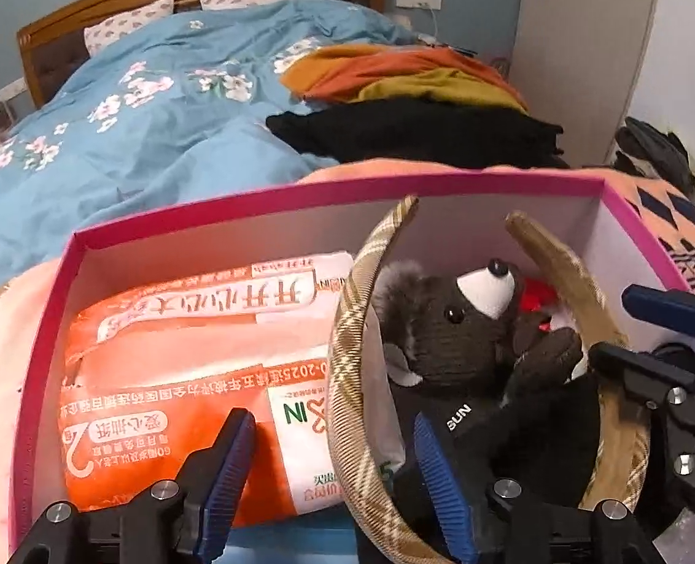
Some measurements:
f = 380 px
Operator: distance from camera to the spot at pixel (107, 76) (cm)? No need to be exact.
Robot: 99
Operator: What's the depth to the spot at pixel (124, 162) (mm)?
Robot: 552
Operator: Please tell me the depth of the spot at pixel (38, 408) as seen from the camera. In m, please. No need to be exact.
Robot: 0.10
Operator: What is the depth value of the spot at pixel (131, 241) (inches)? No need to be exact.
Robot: 6
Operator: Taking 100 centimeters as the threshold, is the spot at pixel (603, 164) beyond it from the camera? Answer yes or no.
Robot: Yes
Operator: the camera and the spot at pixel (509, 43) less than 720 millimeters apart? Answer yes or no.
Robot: No
